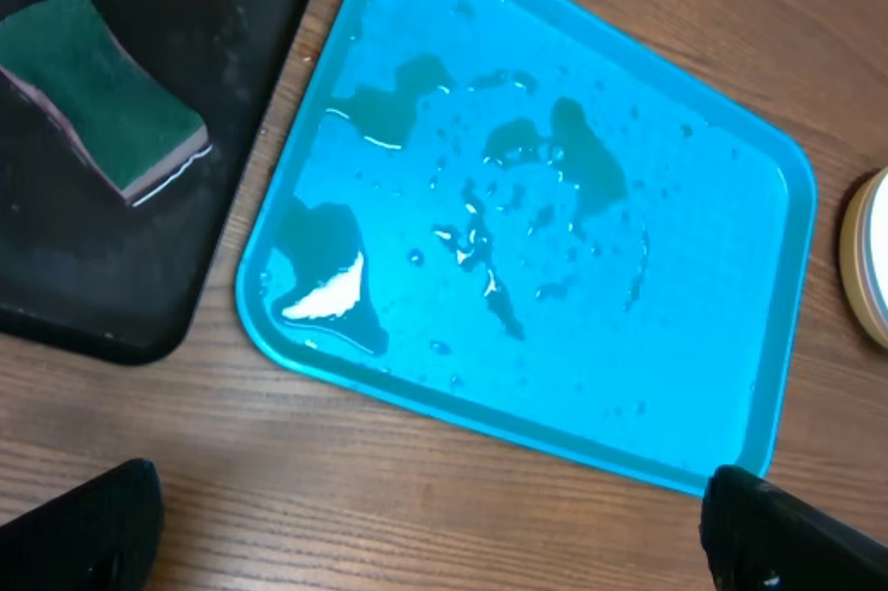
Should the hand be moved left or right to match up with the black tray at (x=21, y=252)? left
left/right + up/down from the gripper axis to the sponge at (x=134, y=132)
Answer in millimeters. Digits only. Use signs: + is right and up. (-147, 24)
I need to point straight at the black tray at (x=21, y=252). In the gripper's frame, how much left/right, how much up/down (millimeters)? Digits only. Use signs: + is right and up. (-205, -30)
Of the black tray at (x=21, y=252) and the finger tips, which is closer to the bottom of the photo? the finger tips
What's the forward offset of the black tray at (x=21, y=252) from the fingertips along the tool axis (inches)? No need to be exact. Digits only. 7
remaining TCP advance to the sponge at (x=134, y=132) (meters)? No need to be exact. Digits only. 0.21
